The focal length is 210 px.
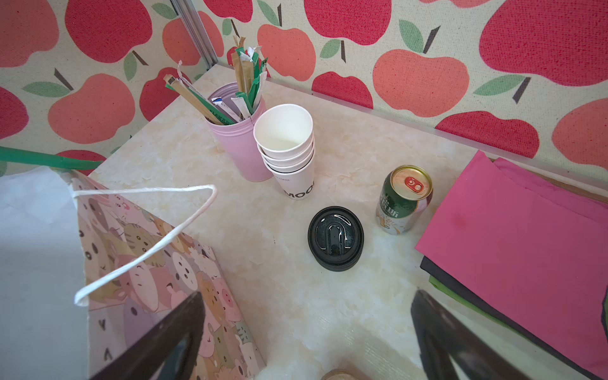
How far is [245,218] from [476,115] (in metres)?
0.51

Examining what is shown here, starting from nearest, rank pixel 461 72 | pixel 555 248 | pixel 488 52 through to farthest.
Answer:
pixel 555 248
pixel 488 52
pixel 461 72

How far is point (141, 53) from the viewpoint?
590mm

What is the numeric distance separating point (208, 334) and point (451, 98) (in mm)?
545

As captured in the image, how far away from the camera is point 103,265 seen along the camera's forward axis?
0.14 meters

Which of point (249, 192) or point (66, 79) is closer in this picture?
point (249, 192)

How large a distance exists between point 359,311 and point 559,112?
0.46 metres

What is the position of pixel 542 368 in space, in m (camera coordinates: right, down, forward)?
(0.299, 0.224, 0.271)

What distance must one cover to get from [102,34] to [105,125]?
0.686ft

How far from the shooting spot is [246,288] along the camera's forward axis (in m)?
0.36

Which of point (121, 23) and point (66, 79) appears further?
point (121, 23)

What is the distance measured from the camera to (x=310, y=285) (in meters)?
0.35

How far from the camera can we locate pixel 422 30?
0.38m

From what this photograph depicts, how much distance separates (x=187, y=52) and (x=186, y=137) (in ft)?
1.07

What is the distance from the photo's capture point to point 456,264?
0.918ft

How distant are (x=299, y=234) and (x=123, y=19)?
669 millimetres

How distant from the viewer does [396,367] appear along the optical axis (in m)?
0.29

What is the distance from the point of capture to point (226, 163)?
0.50 metres

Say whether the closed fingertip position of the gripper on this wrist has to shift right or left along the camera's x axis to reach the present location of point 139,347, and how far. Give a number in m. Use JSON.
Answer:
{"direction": "left", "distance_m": 0.052}

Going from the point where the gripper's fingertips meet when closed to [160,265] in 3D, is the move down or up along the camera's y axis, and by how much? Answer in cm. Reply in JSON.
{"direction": "down", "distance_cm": 2.8}

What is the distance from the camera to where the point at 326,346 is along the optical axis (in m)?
0.31

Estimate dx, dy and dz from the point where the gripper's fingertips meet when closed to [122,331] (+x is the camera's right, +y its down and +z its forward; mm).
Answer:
(-108, 33, 32)

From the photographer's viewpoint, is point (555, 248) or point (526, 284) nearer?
point (526, 284)

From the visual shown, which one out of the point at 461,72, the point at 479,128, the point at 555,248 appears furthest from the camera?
the point at 479,128

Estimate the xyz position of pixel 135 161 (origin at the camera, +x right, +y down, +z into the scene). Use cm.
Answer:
(-43.9, -4.7, 54.1)

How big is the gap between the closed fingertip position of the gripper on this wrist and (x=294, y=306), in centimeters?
28.1

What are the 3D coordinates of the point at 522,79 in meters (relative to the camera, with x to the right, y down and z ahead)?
(0.360, -0.159, 0.356)
